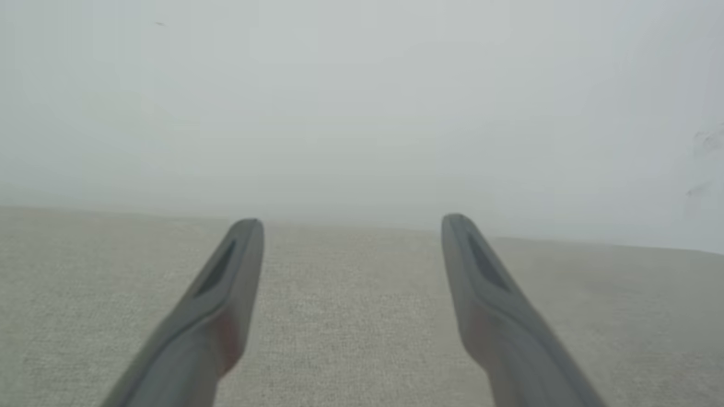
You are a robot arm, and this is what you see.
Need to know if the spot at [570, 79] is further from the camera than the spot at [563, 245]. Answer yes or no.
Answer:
Yes
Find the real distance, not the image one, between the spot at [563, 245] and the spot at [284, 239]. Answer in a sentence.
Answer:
The Euclidean distance from the spot at [563, 245] to the spot at [284, 239] measures 0.326 metres.
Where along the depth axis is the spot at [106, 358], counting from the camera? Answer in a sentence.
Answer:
From the lens, the spot at [106, 358] is about 0.285 metres away.
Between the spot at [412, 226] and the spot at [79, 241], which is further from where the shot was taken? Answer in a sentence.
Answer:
Ranking the spot at [79, 241] and the spot at [412, 226] by depth, the farther comes out as the spot at [412, 226].
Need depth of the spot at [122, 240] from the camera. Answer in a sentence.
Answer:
Seen from the camera, the spot at [122, 240] lies at a depth of 0.411 metres.
